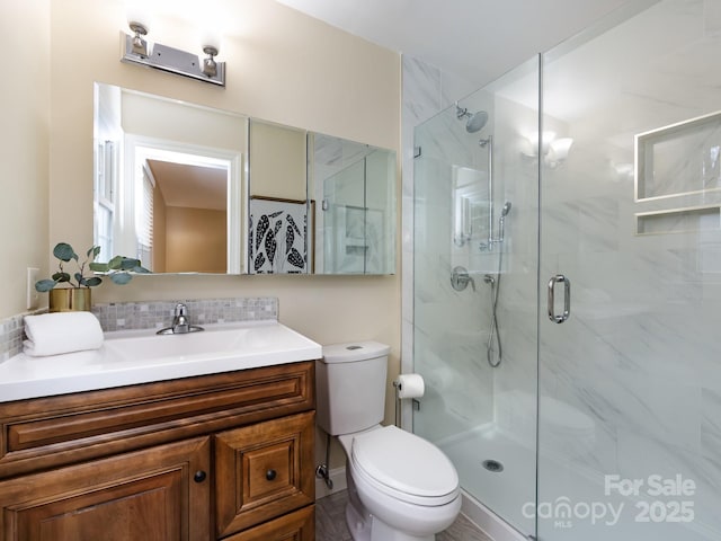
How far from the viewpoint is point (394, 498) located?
1.12 metres

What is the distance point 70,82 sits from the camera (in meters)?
1.21

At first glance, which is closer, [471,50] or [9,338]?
[9,338]

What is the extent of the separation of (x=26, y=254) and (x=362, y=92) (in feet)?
5.30

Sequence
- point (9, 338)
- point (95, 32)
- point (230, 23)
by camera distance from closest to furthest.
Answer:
point (9, 338)
point (95, 32)
point (230, 23)

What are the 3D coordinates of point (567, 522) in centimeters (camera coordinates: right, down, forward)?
(88, 107, 144)

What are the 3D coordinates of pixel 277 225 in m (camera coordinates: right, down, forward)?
(-0.39, -0.21, 1.58)

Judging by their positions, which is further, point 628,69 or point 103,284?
point 628,69

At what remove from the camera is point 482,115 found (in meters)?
1.90

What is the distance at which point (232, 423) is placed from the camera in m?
0.95

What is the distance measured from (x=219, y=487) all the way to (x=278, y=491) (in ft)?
0.61

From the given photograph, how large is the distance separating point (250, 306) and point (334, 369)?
0.47 meters

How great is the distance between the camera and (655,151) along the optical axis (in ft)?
4.98

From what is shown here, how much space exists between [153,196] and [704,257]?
2220mm

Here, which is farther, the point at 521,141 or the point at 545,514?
the point at 521,141

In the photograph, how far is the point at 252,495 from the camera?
3.22 feet

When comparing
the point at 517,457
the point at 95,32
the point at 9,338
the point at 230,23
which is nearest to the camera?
the point at 9,338

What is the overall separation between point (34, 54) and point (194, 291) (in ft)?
3.01

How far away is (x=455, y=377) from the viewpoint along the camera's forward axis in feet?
6.75

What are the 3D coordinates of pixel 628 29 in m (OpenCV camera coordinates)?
(1.22, -1.09, 1.54)

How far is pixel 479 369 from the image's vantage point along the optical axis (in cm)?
210

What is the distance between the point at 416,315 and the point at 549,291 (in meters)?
0.73

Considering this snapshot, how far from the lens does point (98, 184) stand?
124 cm
